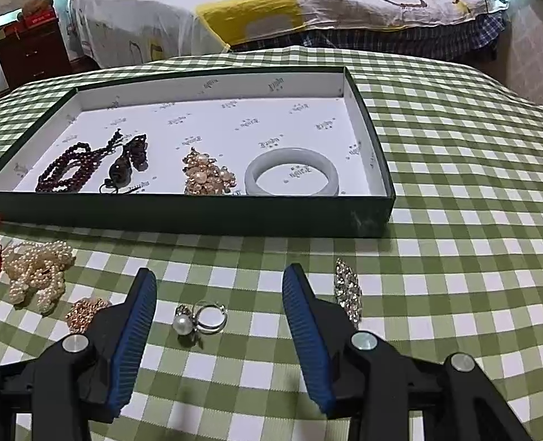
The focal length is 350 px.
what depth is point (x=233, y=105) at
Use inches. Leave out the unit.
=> 13.8
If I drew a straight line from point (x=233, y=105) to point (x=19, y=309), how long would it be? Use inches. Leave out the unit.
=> 11.1
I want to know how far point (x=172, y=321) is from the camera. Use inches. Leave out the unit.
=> 6.6
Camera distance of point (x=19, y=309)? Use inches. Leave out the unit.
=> 7.0
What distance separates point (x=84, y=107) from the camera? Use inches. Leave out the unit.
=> 14.7
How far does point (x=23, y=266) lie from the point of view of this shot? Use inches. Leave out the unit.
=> 7.3
